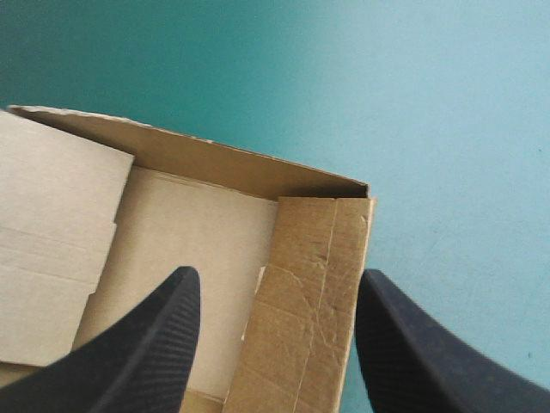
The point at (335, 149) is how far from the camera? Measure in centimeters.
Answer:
~39.0 cm
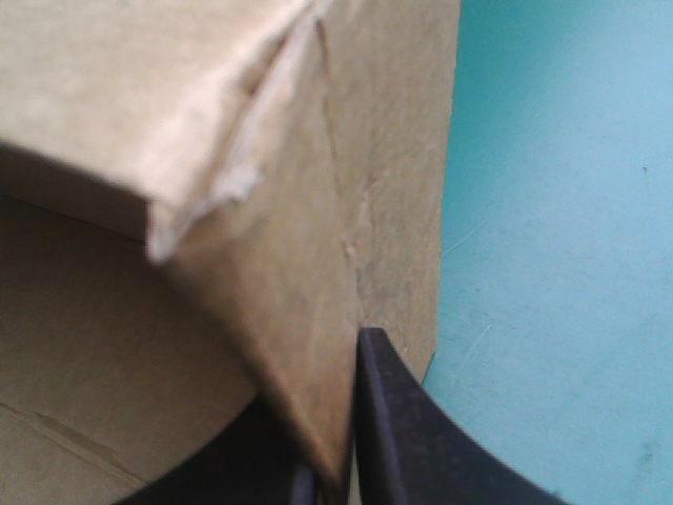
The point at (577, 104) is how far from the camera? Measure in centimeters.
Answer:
~29.6 cm
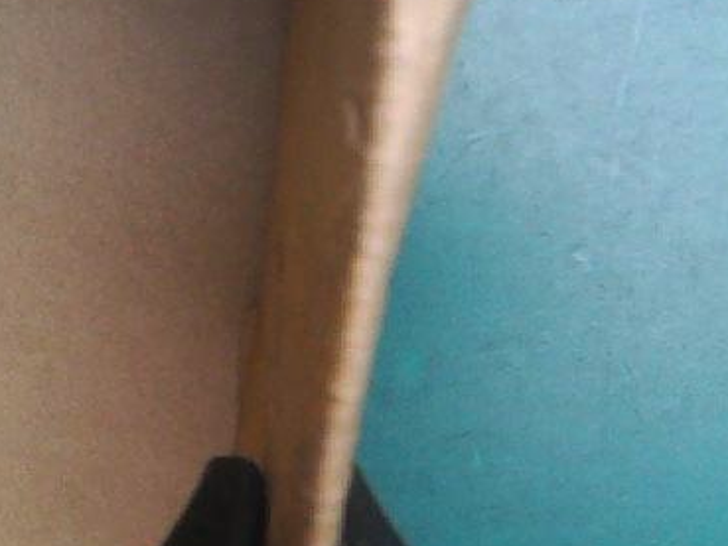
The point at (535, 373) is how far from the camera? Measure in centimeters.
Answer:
~18.0 cm
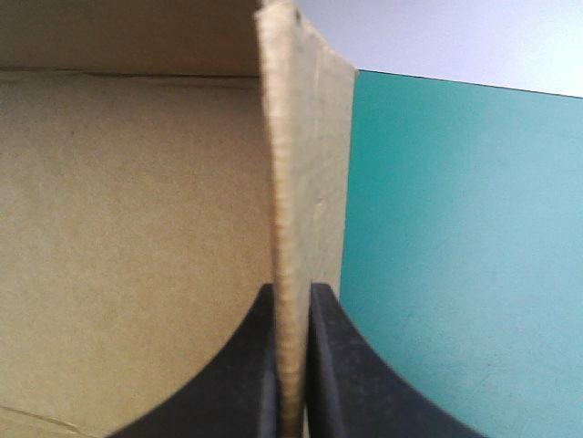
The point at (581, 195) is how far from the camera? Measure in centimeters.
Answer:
~44.7 cm
